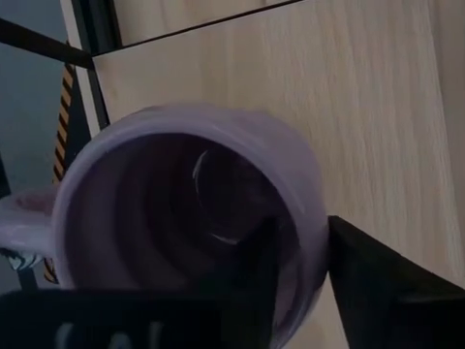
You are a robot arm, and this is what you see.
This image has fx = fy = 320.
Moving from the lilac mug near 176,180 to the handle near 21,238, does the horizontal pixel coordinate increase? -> no
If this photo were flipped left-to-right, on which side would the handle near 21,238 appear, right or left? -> right
